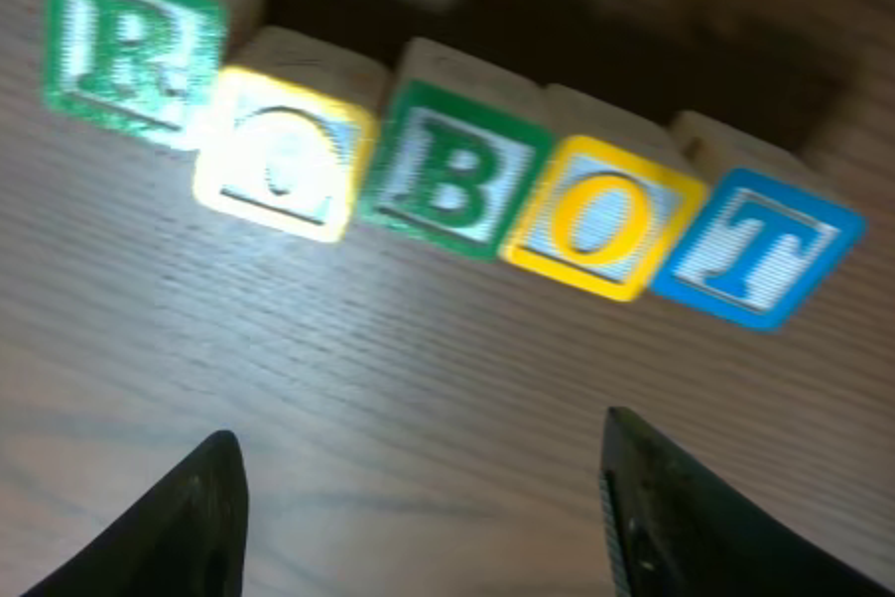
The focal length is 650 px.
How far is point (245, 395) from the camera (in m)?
0.194
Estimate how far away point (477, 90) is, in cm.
11.7
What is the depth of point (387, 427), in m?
0.196
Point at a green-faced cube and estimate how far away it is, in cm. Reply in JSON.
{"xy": [155, 2], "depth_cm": 10.6}
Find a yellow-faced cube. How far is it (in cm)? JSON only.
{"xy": [618, 197], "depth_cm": 11.9}
